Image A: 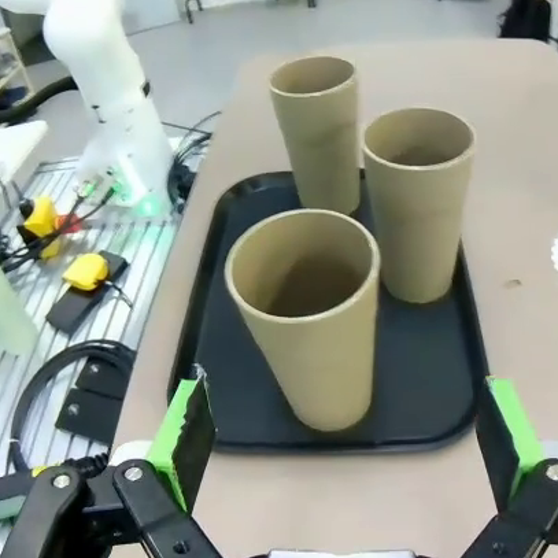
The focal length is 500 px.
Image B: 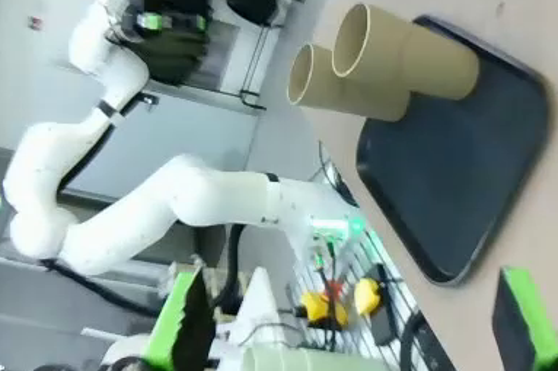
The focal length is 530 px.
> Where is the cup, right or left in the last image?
Right.
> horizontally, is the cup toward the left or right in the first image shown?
Right.
